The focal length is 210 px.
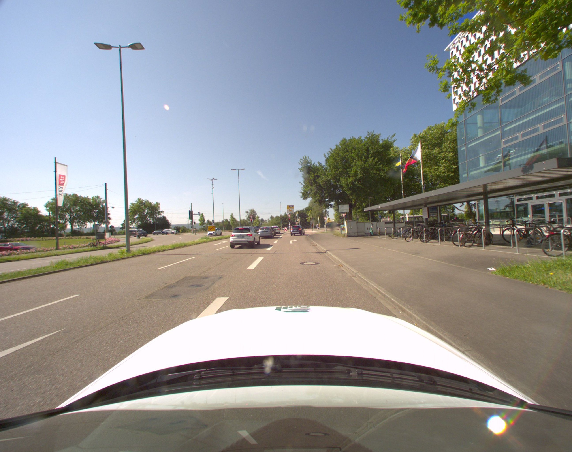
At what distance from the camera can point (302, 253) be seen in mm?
12008

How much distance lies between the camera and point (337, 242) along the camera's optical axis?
1654 centimetres

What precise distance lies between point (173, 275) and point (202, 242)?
1425cm

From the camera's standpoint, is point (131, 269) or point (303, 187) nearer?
point (131, 269)

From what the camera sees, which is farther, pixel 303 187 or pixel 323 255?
pixel 303 187

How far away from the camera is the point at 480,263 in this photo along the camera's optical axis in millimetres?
6302

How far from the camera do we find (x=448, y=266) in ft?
20.5

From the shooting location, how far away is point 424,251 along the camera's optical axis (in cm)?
909

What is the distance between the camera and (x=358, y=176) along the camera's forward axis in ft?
65.4

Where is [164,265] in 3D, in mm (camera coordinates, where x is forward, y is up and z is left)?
(8991, -1690, 5291)

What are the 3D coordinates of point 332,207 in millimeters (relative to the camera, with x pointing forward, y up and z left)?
(31173, 2466, -6200)

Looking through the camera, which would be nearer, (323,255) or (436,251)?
(436,251)

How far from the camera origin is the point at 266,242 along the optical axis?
20437 mm

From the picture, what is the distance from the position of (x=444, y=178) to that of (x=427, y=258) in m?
49.9

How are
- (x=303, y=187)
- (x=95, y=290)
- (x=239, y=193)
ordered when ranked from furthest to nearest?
(x=239, y=193) → (x=303, y=187) → (x=95, y=290)

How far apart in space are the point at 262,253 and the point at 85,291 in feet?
25.1

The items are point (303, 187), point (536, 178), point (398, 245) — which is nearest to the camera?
point (536, 178)

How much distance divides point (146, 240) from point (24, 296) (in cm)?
3610

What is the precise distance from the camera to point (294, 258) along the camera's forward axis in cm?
994

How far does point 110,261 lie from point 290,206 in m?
42.1

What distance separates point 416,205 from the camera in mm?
15343

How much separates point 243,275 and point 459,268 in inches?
242

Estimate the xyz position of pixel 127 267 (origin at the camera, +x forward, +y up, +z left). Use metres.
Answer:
(8.60, -1.70, 6.55)
